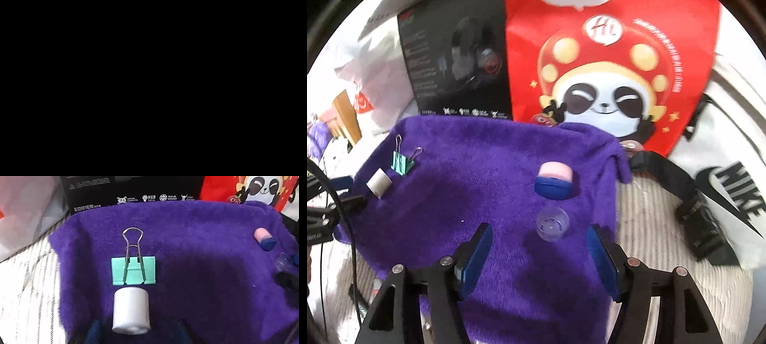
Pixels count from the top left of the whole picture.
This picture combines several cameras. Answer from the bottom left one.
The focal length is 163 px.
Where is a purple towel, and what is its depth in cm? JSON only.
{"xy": [206, 287], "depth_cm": 15.8}
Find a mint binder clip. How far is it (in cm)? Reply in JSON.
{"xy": [134, 270], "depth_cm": 15.3}
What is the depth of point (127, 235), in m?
0.187
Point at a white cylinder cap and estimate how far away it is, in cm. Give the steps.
Location: (131, 311)
Edge pixels: (113, 310), (149, 310)
Size in the image = 149 − 113 = 36 px
Real size ≈ 2.7 cm
Distance = focal length × real size / size in the image = 163 × 2.7 / 36 = 12.2 cm
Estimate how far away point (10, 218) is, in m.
0.134
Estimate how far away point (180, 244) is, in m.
0.188
